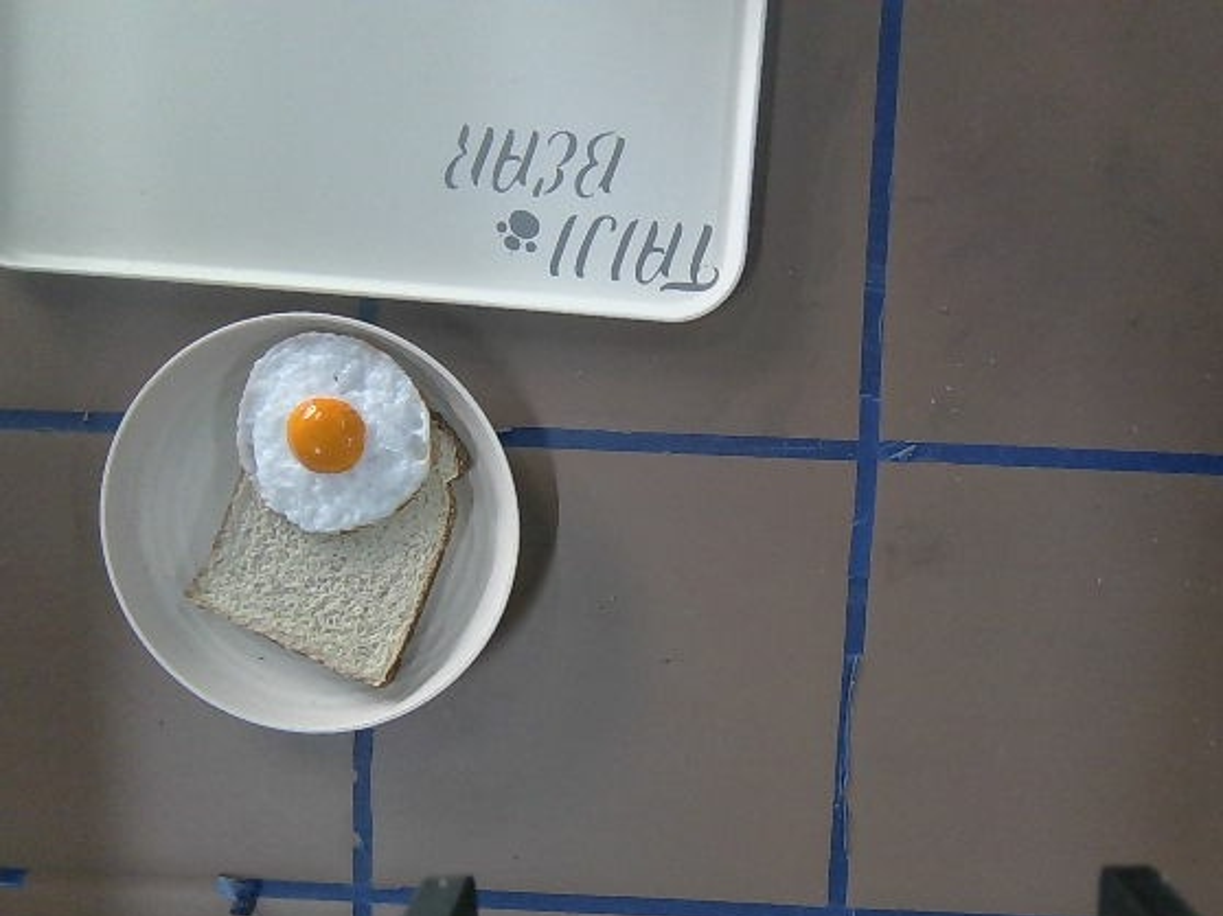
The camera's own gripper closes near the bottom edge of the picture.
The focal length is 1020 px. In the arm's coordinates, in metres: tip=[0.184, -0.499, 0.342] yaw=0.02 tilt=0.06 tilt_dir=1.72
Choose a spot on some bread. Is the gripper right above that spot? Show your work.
Bread: at (338, 597)
Going straight down, the gripper lands at: (741, 612)
Offset right in the picture ~ -0.194 m
Offset up in the picture ~ 0.015 m
Picture right, in the arm's axes = (cos(yaw), sin(yaw)) = (cos(0.02), sin(0.02)) = (1.000, 0.020)
Picture up, in the arm's axes = (-sin(yaw), cos(yaw)) = (-0.020, 1.000)
Move = offset right * picture right + offset up * picture up = -0.194 * (1.000, 0.020) + 0.015 * (-0.020, 1.000) = (-0.194, 0.011) m
Target = tip + move = (0.184, -0.499) + (-0.194, 0.011) = (-0.010, -0.488) m
Length of the move = sqrt((-0.194)**2 + 0.011**2) = 0.194 m
Lined up (within 0.02 m)? 0.194 >= 0.02, so no
